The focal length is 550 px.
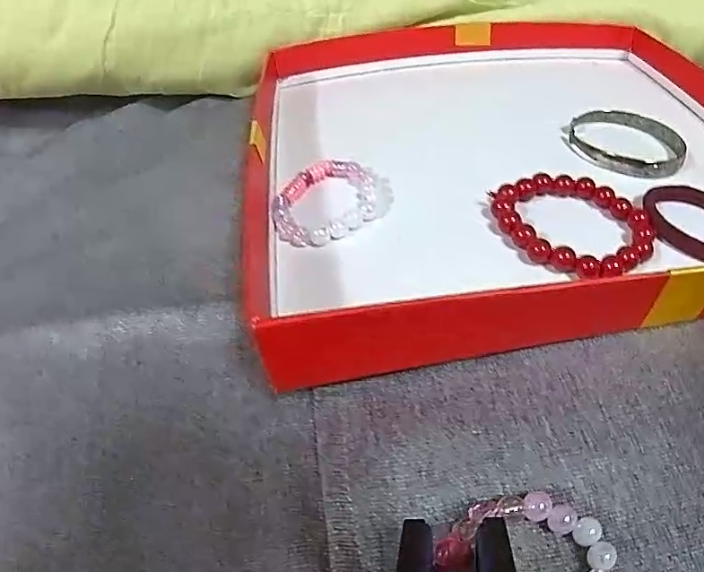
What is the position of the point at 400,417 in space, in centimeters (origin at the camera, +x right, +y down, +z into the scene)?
(1.4, 3.9, 15.9)

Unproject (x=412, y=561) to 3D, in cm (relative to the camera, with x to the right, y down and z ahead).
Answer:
(1.0, 5.2, 9.5)

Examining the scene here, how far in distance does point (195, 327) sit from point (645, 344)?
16.0 cm

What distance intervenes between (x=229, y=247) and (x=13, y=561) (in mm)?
150

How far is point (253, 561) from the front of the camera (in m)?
0.131

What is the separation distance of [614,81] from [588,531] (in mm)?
311

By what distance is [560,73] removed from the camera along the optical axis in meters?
0.332

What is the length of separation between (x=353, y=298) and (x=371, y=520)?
0.079 m

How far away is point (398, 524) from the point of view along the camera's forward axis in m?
0.134

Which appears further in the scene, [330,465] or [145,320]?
[145,320]

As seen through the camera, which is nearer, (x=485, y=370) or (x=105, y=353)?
(x=485, y=370)

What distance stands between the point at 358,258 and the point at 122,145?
0.700ft

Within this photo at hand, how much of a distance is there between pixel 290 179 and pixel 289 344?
122 mm

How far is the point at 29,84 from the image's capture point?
327 millimetres

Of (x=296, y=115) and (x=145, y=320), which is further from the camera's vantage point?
(x=296, y=115)

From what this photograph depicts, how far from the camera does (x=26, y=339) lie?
209mm

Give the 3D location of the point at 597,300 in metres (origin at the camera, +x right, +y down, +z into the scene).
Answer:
(0.073, 0.003, 0.154)

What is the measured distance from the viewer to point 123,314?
211mm

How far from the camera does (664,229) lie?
19.5cm

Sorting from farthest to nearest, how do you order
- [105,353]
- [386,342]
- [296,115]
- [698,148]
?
[296,115] → [698,148] → [105,353] → [386,342]

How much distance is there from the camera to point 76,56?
31.7cm

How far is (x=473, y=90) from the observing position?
31.4 centimetres

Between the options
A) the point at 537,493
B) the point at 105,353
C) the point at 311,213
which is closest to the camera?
the point at 537,493
